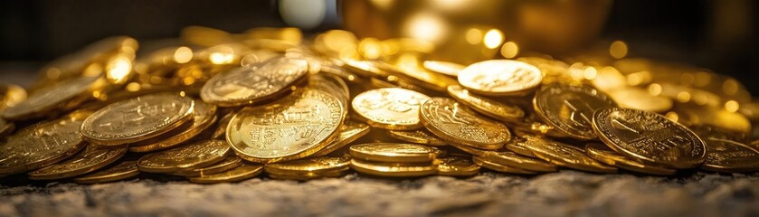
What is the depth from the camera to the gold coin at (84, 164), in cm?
26.7
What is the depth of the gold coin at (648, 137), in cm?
27.0
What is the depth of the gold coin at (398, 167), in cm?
25.7
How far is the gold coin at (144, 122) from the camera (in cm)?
28.0
